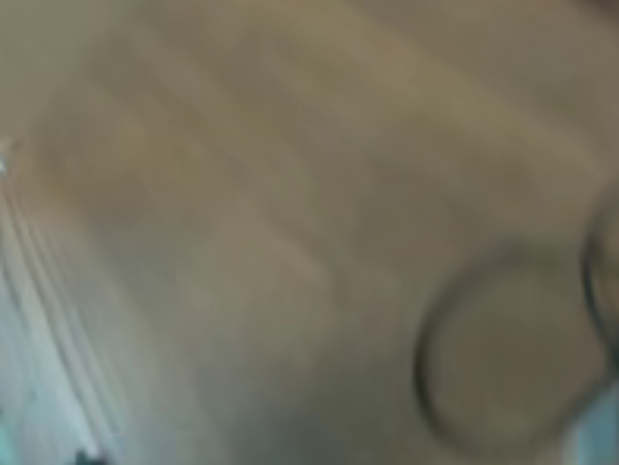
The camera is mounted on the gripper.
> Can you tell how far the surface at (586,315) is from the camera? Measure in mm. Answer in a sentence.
The z-distance from the camera to the surface at (586,315) is 563 millimeters.
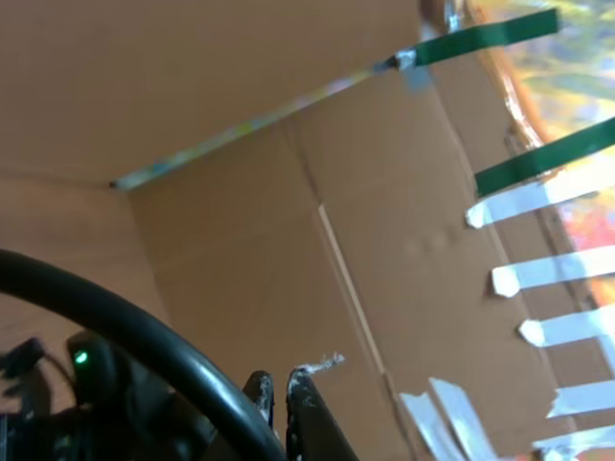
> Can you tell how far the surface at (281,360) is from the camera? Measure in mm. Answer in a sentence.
The z-distance from the camera to the surface at (281,360) is 994 millimeters.
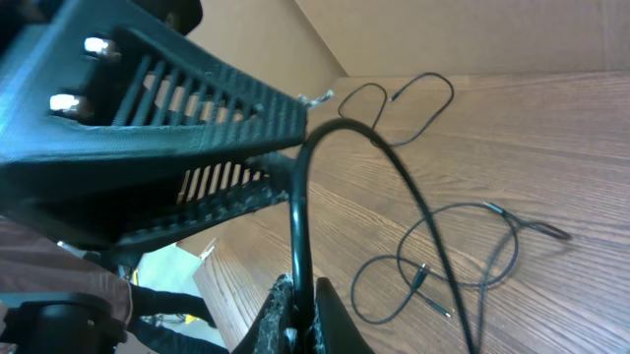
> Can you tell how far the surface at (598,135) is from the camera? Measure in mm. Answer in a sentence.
The z-distance from the camera to the surface at (598,135) is 469 millimeters.
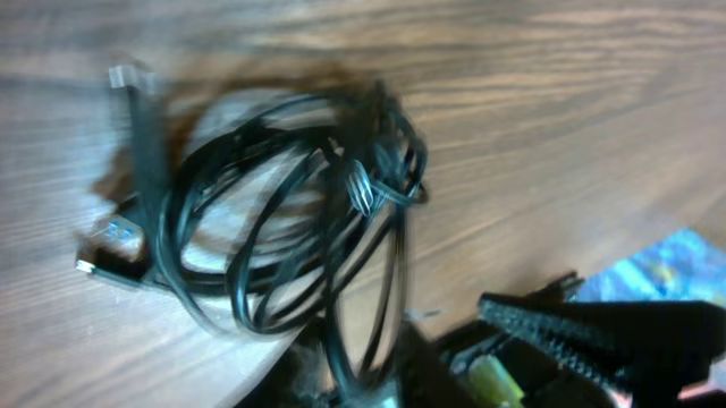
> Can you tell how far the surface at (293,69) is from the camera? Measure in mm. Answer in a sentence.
The z-distance from the camera to the surface at (293,69) is 144 millimeters.
